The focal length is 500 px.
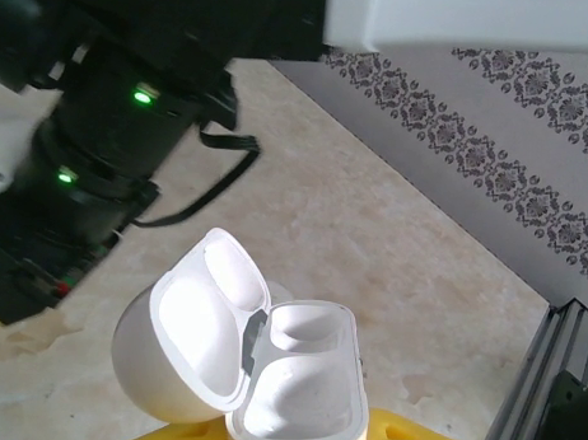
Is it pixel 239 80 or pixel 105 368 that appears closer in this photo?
pixel 105 368

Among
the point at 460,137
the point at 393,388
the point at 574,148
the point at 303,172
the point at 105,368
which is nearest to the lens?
the point at 105,368

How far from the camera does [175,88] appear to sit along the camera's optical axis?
204 mm

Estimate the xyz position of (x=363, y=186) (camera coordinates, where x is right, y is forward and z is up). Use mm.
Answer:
(95, 693, 45)

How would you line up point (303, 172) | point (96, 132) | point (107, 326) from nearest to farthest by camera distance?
point (96, 132) → point (107, 326) → point (303, 172)

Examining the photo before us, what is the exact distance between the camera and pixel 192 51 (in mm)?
184

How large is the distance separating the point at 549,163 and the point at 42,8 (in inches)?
27.91

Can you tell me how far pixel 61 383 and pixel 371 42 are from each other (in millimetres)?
260

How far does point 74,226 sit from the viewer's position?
0.245 m

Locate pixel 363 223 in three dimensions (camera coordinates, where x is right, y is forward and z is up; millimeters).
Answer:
(85, 616, -5)

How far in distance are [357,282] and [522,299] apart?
28.5 cm

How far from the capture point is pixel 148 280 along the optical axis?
0.390 m

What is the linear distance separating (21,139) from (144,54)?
0.127 m

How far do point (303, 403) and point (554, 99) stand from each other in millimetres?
753

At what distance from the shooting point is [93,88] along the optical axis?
21.0 centimetres

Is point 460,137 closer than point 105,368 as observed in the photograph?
No

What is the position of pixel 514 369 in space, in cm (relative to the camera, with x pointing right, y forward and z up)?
(24.2, 53.7, -16.4)

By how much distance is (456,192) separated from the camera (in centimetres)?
81.6

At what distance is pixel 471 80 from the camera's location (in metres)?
0.767

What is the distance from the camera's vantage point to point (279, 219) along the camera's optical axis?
1.768 ft

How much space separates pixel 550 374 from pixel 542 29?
19.01 inches

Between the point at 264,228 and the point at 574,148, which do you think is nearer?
the point at 264,228

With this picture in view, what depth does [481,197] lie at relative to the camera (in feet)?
2.601
